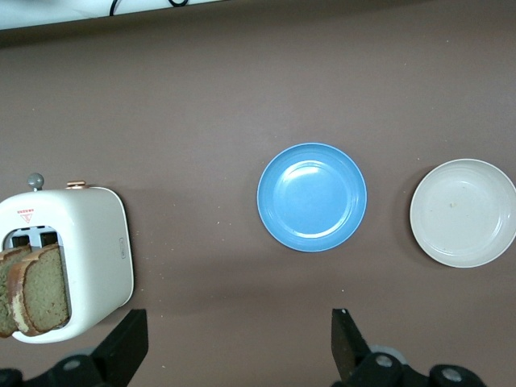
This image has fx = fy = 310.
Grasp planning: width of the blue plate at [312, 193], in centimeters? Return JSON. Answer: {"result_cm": 20}
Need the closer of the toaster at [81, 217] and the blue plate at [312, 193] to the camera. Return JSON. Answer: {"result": "toaster"}
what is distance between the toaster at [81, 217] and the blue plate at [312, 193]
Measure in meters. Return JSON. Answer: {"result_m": 0.38}
